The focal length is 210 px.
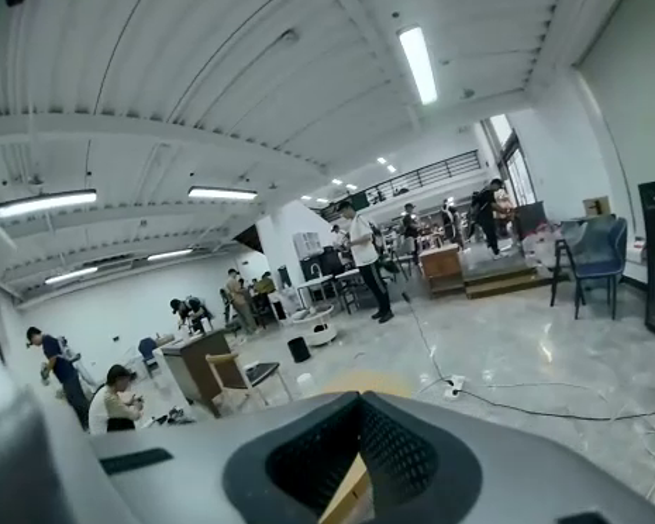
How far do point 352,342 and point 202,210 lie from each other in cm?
364.0

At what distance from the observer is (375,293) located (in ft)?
9.654

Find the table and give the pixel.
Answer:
[347, 496]

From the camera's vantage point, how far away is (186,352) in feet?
5.465

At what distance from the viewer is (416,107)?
8.509 ft

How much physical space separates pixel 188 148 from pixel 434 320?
3.626 meters

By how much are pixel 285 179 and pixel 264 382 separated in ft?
11.361

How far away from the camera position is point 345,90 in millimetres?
2125

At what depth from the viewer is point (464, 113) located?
2.536 meters

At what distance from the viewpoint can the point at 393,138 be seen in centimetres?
317.4

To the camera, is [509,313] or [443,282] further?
[443,282]

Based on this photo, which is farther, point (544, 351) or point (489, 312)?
point (489, 312)

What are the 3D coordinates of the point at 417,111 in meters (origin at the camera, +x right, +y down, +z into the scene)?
(1.249, -2.284, 2.708)

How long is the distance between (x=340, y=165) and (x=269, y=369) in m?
3.476

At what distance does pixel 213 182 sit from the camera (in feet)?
10.884

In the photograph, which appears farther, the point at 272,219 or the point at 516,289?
the point at 272,219

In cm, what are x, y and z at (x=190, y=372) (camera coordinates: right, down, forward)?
(-125.3, 93.8, 163.4)

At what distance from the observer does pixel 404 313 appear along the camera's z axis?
2.936 metres
